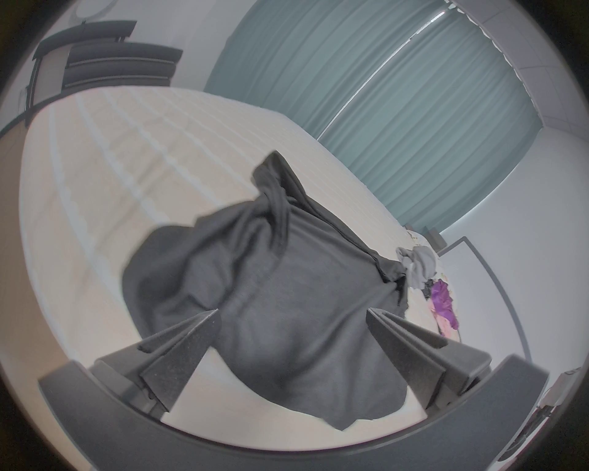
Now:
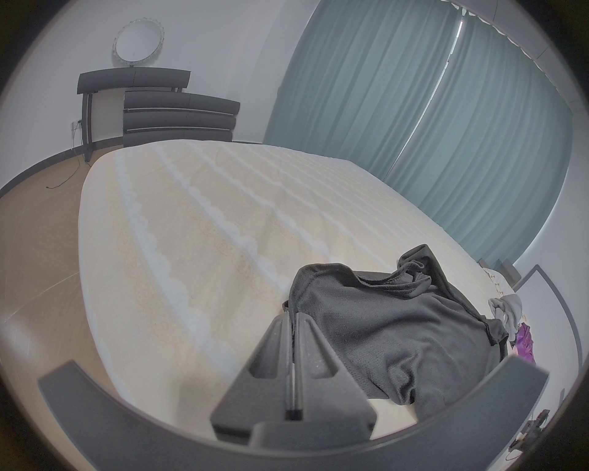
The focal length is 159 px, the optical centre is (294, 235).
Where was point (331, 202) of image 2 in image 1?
[205, 128]
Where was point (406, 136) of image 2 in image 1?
[346, 98]
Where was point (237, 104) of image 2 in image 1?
[180, 52]
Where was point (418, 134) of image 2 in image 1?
[359, 98]
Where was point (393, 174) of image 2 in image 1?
[328, 133]
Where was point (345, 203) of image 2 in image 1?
[223, 131]
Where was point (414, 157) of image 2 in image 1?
[351, 119]
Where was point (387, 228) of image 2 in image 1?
[264, 155]
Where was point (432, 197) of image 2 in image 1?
[364, 159]
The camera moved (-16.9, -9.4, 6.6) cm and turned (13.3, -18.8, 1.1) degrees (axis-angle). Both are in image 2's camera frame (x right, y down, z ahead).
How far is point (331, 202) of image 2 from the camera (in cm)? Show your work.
Same point in image 1: (205, 128)
Lens distortion: too large to triangulate
Estimated depth ≈ 31.9 cm
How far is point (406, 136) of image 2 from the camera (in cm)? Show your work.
Same point in image 1: (346, 98)
Lens distortion: too large to triangulate
Estimated depth ≈ 108.1 cm
